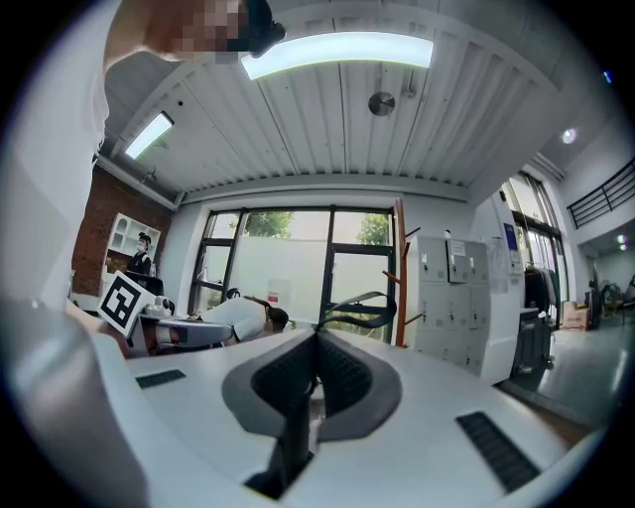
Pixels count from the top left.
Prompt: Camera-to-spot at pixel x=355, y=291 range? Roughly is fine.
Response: 7 ft.

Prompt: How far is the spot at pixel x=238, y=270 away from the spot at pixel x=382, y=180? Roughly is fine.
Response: 9 ft.

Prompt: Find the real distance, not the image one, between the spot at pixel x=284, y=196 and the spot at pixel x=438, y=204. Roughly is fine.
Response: 8 ft.

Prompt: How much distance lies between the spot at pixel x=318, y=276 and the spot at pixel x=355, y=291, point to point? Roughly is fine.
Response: 2 ft.

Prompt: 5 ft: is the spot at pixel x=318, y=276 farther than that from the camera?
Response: Yes.

